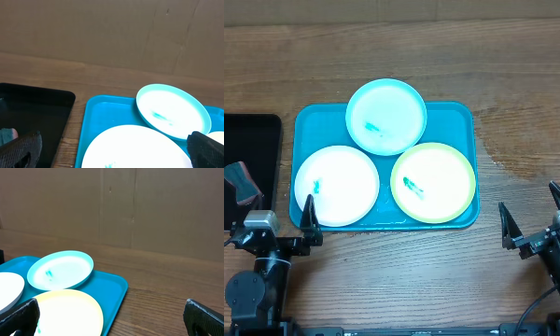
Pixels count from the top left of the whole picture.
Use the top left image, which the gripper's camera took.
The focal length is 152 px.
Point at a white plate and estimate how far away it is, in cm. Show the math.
Location: (138, 149)
Edges: (88, 146), (178, 146)
Apparent size = 178 - 88 = 90 px
Real size ≈ 16.8 cm
Depth = focal length * real size / apparent size = 152 * 16.8 / 90 = 28.4 cm
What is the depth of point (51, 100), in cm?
34.0
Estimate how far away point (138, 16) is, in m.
0.538
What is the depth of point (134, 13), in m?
0.532
